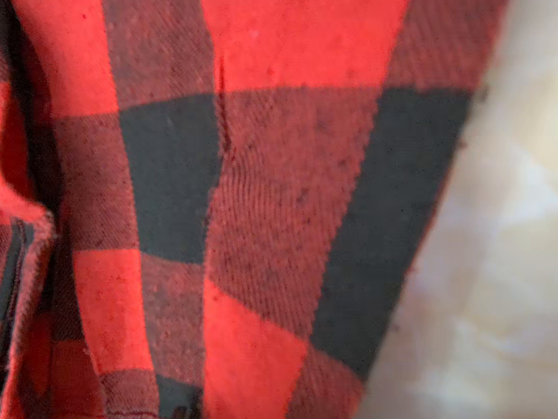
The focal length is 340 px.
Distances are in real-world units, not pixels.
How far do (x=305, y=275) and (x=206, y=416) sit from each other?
0.047 m

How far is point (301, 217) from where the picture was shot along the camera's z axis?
6.5 centimetres

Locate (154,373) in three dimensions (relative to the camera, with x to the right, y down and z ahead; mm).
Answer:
(-38, 47, 97)

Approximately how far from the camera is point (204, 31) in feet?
0.224

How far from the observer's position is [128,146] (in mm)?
86

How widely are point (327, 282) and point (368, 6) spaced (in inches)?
1.67

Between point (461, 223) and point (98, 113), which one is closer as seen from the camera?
point (461, 223)

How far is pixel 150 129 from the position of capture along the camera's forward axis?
81 mm

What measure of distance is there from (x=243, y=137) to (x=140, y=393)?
83 millimetres

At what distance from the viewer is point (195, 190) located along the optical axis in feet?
0.255

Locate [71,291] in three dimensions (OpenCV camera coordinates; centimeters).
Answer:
(-7.1, 2.7, 10.7)

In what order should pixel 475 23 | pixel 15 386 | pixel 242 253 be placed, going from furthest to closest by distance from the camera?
pixel 15 386
pixel 242 253
pixel 475 23

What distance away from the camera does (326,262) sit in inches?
2.55

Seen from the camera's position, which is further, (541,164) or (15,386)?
(15,386)

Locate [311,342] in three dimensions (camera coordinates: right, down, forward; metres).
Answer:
(0.006, 0.025, 0.067)

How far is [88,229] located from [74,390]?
0.057 meters

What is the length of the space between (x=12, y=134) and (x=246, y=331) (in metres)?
0.082

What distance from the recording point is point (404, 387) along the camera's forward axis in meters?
0.074

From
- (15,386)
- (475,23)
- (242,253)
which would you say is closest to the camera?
(475,23)

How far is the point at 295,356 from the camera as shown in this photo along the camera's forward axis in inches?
2.70

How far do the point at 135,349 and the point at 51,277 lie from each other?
39 millimetres

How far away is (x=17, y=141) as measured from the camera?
0.089 meters
